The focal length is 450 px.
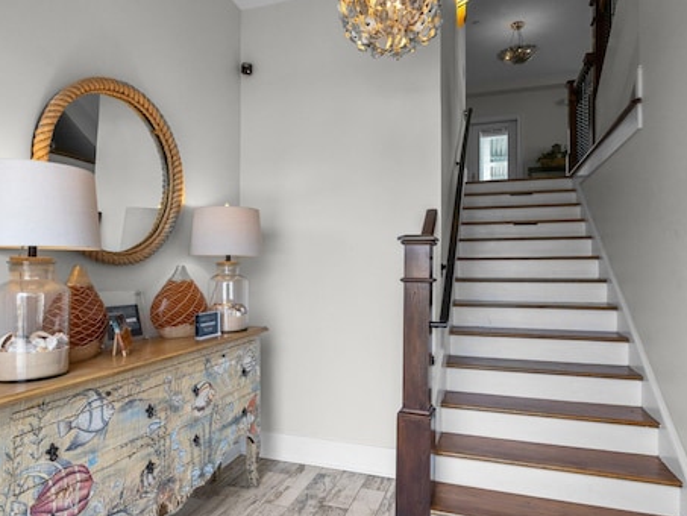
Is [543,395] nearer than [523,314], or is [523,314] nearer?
[543,395]

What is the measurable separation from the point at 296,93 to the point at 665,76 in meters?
2.00

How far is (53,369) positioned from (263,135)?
6.74 ft

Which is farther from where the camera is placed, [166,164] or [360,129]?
[360,129]

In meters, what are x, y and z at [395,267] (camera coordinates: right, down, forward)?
(0.31, 0.06, 2.72)

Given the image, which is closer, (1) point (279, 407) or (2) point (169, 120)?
(2) point (169, 120)

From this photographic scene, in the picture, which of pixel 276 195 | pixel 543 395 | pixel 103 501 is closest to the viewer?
pixel 103 501

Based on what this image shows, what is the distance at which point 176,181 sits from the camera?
235 cm

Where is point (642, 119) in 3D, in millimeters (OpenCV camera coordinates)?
(1619, -752, 2494)

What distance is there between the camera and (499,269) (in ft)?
11.8

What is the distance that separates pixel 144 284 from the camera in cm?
220

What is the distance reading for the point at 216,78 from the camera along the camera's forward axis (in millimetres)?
2819

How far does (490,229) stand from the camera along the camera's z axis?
4.06 metres

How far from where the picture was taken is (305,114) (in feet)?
9.65

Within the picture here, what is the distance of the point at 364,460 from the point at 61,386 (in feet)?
6.30

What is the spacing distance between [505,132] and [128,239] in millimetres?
7389

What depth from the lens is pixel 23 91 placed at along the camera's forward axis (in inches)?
64.0

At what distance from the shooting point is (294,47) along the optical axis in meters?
2.97

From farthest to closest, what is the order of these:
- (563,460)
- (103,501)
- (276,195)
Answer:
(276,195) > (563,460) > (103,501)

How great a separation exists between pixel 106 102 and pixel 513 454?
250 cm

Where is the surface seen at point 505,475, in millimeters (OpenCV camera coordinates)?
(768, 1033, 2144)

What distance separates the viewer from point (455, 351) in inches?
116

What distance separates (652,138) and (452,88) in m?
1.61
